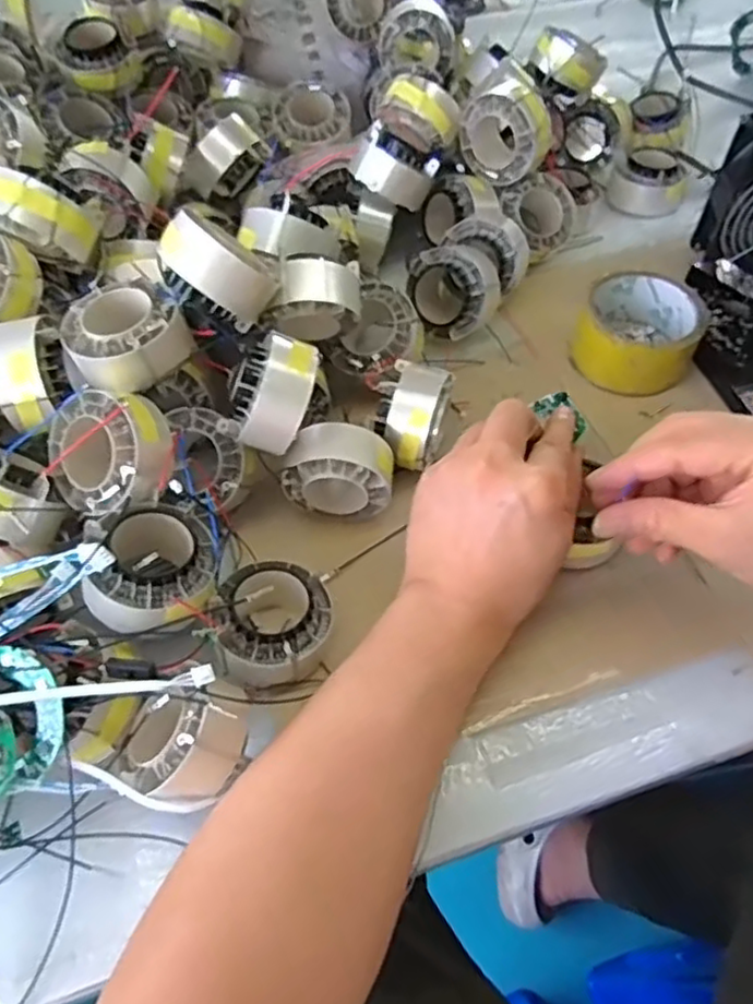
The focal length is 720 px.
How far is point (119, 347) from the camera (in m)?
0.397
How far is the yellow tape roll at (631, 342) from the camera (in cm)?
53.0
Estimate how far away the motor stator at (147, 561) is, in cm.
37.9
